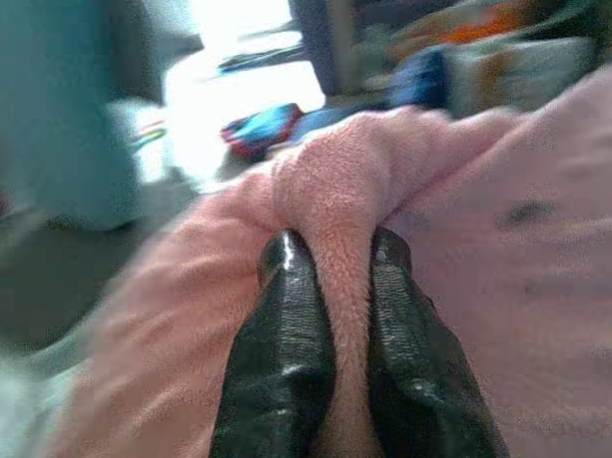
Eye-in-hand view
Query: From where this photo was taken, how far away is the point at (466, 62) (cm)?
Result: 89.7
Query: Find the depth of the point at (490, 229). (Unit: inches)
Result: 4.5
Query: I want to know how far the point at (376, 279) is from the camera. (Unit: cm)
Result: 7.0
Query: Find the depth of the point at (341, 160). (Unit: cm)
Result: 9.5
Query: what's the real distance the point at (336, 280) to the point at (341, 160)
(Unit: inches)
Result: 1.4
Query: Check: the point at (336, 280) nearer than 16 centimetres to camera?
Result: yes
